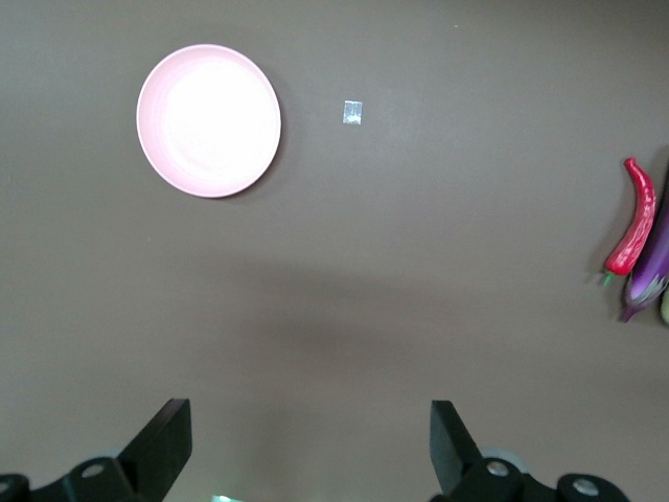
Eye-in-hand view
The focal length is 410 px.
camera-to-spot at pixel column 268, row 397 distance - 63.2 centimeters
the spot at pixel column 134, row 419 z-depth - 65.1 centimeters
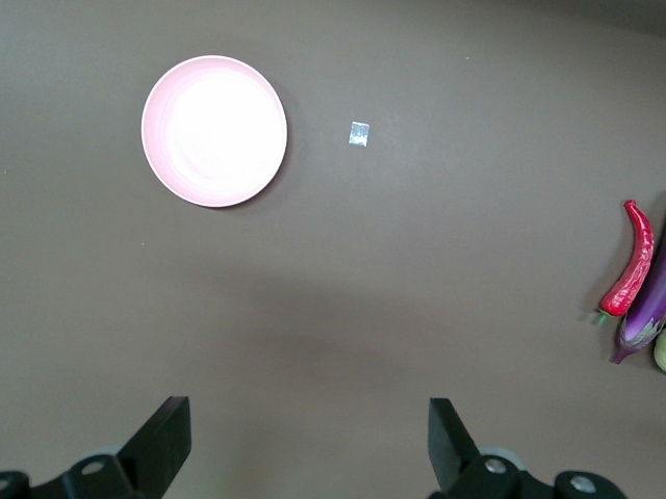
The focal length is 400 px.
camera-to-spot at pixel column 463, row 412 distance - 59.5 centimeters
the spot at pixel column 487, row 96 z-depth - 54.0 centimeters
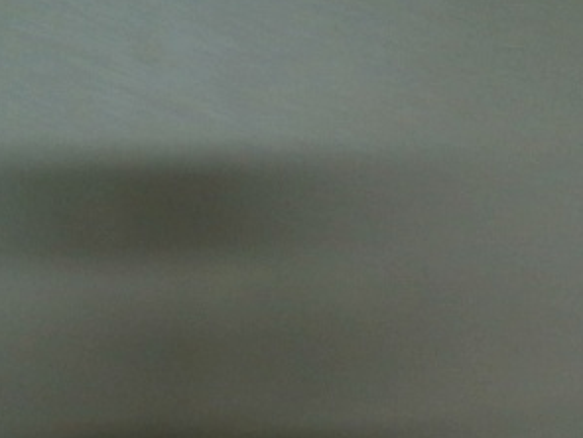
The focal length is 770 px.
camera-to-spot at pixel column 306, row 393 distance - 25.6 centimeters
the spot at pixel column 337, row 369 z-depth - 25.6 centimeters
